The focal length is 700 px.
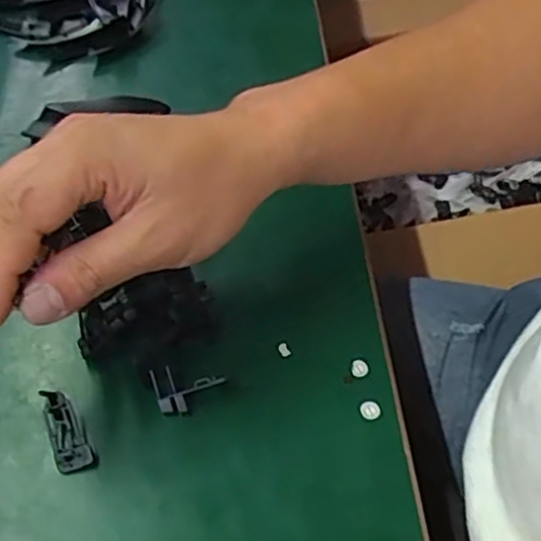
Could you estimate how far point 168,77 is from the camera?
0.56 m

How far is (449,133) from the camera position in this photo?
392 millimetres

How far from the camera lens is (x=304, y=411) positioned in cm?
38.3

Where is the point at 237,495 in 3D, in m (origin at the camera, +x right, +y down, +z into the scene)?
(-0.017, 0.115, 0.352)

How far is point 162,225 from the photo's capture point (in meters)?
0.31

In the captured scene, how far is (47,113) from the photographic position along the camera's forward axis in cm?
48.8

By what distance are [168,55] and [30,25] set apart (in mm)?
111

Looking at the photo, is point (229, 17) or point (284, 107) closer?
point (284, 107)

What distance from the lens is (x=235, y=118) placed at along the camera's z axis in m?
0.34

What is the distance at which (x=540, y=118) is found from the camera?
1.343 ft

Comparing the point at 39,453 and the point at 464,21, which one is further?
the point at 464,21

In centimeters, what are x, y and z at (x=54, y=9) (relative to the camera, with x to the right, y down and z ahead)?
(-17.0, -20.5, 55.8)

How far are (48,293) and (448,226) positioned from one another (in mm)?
639

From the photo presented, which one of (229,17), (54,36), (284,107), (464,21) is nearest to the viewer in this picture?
(284,107)

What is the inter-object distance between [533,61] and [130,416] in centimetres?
29.2

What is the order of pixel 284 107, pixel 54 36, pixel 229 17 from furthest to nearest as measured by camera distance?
1. pixel 229 17
2. pixel 54 36
3. pixel 284 107

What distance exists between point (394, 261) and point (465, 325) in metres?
0.31

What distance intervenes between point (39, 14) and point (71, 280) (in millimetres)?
340

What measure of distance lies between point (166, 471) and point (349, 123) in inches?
7.90

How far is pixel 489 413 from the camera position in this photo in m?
0.41

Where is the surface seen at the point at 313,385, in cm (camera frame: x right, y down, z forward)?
(2.4, 6.5, 39.1)

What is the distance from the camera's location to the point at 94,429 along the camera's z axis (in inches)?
14.47
